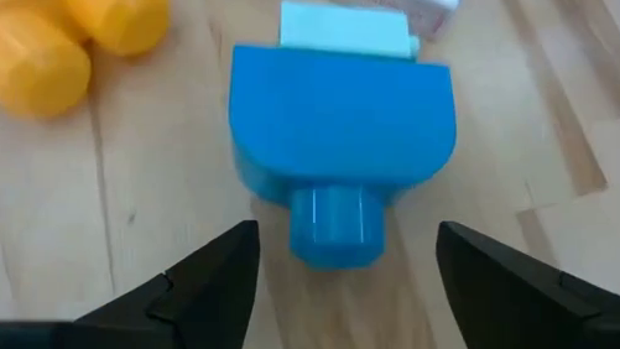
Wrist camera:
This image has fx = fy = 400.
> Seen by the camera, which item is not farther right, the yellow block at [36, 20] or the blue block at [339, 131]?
the yellow block
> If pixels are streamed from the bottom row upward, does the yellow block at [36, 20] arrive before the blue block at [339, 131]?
no
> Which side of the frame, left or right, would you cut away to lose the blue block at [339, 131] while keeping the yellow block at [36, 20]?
right
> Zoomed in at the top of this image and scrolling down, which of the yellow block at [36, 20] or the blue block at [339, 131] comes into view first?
the yellow block
